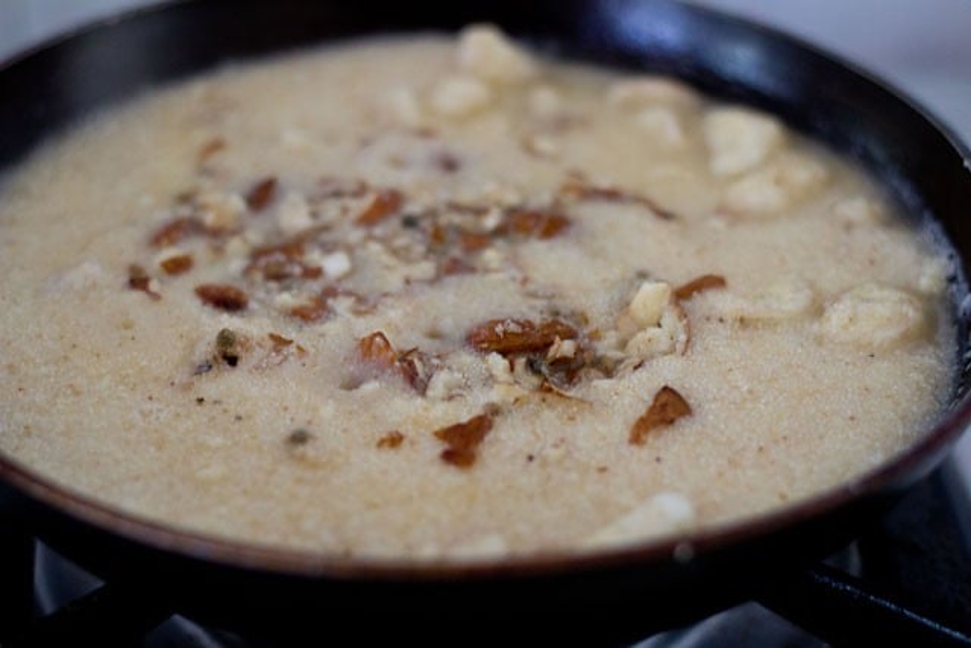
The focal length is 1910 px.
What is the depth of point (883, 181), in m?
0.45
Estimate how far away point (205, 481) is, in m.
0.35
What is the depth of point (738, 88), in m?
0.48
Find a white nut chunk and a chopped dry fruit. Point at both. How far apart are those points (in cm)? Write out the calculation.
White nut chunk: pixel (647, 521), depth ~ 33.1 cm
Chopped dry fruit: pixel (519, 336), depth ~ 38.6 cm
Gap in the image plane ~ 3.8 cm
Depth gap = 38.6 - 33.1 = 5.5 cm
Straight-line distance = sqrt(gap in the image plane**2 + depth gap**2) = sqrt(3.8**2 + 5.5**2) = 6.7 cm
